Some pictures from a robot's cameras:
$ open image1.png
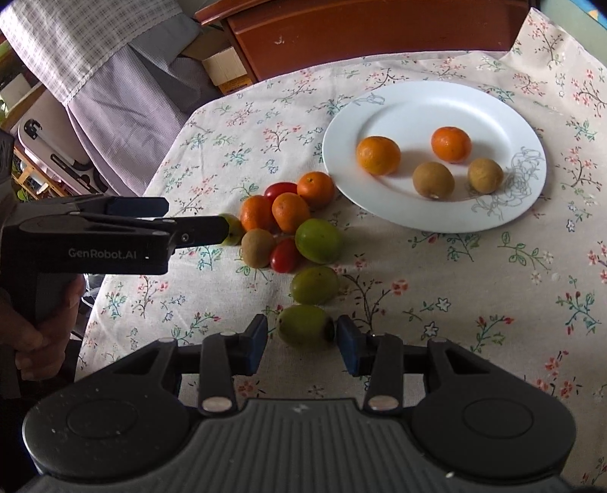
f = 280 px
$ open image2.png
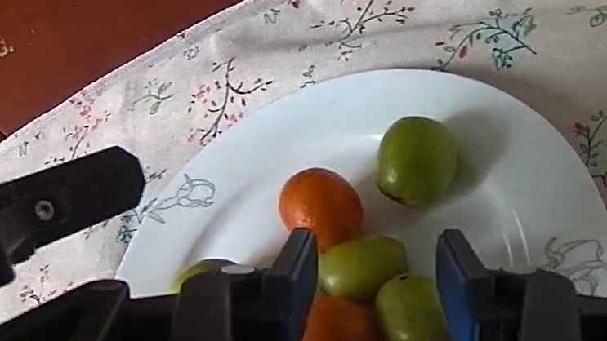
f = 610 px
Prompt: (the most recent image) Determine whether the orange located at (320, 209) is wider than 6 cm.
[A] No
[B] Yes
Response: [A]

